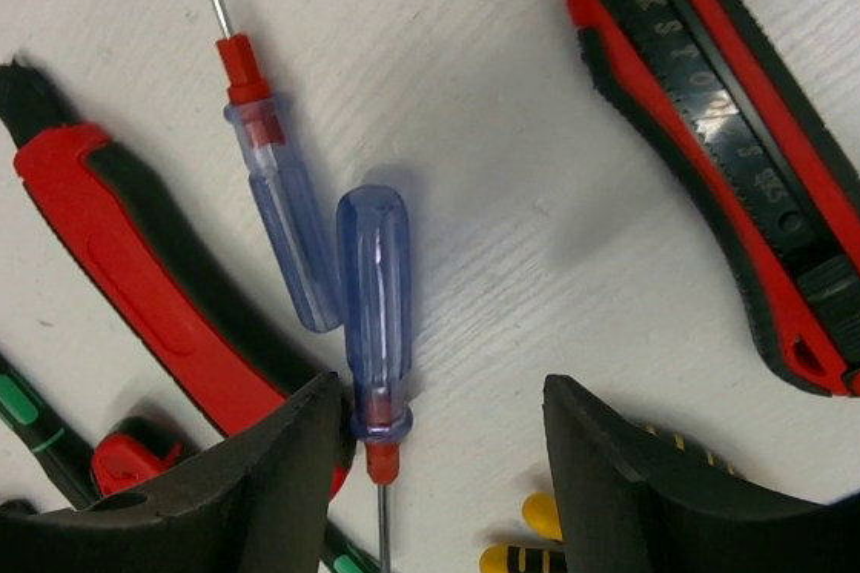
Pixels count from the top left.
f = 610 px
Which way do you tap the red-and-black cutter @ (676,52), right or left in this view, to close the gap between it and the blue screwdriver @ (372,217)? left
Which side of the blue screwdriver @ (372,217) would I tap, left or right as seen in the image, to move it closer to the red-and-black cutter? left
With pixel rows counted downward from the top edge, which has the smaller row number, the black-green screwdriver @ (62,452) or the blue screwdriver @ (372,217)? the blue screwdriver
Which of the black-green screwdriver @ (62,452) or the red-and-black cutter has the larger y coordinate if y increases upward in the image? the red-and-black cutter
Suppose the robot wants the black-green screwdriver @ (62,452) dead centre in its view. Should it rotate the camera left or right? left
